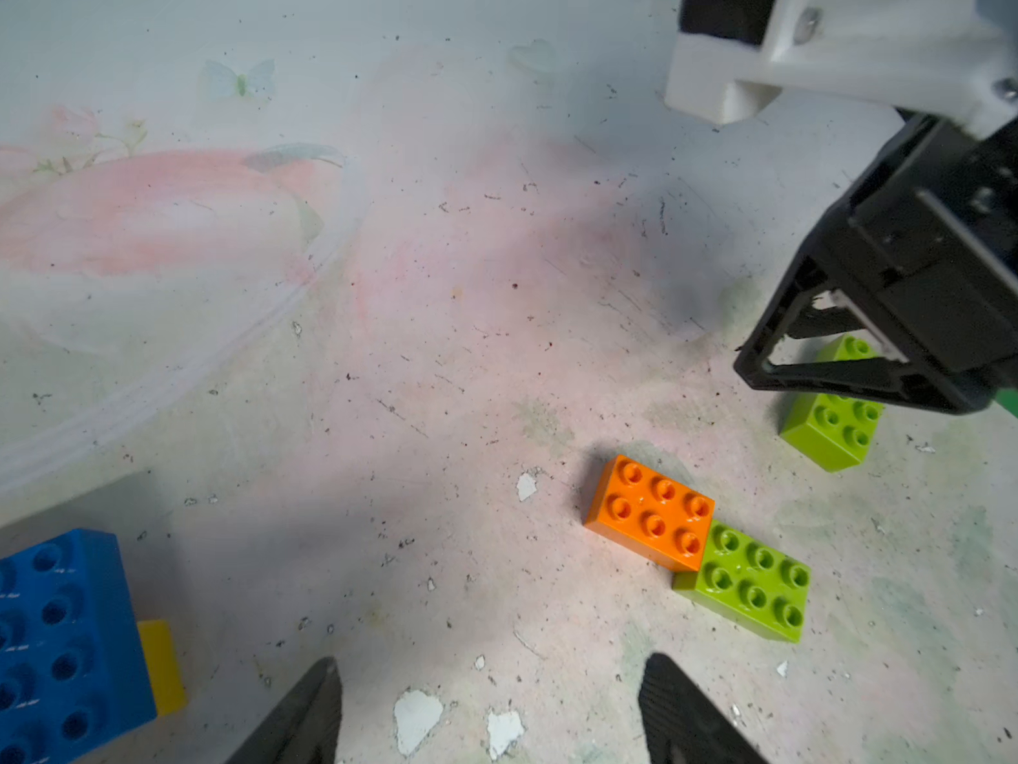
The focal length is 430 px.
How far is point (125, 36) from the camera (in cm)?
26.8
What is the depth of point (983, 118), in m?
0.100
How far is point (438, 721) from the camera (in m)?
0.172
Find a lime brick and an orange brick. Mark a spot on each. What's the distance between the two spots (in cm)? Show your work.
Lime brick: pixel (748, 583), depth ≈ 18.4 cm
Orange brick: pixel (650, 512), depth ≈ 18.8 cm
Difference across the image ≈ 4.9 cm
Depth difference = 18.8 - 18.4 = 0.4 cm
Distance = sqrt(difference across the image^2 + depth difference^2) = sqrt(4.9^2 + 0.4^2) = 4.9 cm
